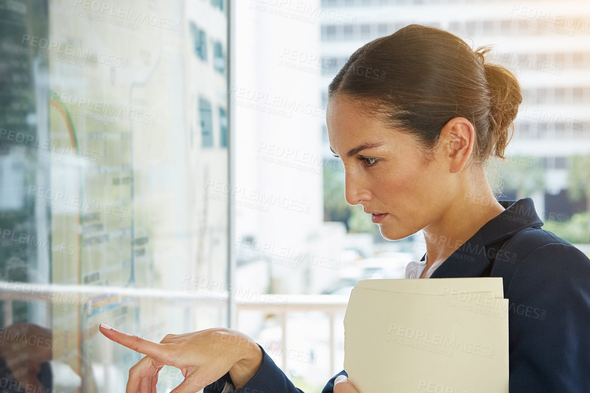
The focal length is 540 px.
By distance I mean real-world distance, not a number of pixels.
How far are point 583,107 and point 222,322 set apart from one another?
13.3 m

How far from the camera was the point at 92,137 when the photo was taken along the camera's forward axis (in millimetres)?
984

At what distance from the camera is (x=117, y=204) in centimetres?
108

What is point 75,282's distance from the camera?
95 centimetres

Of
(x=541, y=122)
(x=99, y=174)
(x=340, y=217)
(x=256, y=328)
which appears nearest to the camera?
(x=99, y=174)

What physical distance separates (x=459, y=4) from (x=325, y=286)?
708cm

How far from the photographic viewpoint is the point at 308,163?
7.75m

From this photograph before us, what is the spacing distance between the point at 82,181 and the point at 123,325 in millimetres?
347

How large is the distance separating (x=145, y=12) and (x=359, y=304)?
831 mm

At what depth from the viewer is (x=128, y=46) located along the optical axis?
1.12 meters

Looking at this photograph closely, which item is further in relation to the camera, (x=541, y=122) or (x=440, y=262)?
(x=541, y=122)

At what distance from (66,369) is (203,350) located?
0.36 m

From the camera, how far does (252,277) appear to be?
881cm

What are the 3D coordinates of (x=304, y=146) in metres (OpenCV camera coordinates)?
(0.20, -1.07, 11.68)

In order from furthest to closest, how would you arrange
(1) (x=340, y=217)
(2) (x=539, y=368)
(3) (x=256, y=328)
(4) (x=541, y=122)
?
(1) (x=340, y=217)
(4) (x=541, y=122)
(3) (x=256, y=328)
(2) (x=539, y=368)

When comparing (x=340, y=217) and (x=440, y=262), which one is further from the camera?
(x=340, y=217)

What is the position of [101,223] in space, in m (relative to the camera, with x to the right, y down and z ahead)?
(-0.38, 0.05, 1.03)

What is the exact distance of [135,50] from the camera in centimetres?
114

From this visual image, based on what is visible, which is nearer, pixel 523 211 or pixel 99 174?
pixel 523 211

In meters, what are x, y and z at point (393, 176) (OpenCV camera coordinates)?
(0.13, -0.03, 0.72)

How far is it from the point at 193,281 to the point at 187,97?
489mm

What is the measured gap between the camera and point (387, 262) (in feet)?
36.8

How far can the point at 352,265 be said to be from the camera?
11.7 m
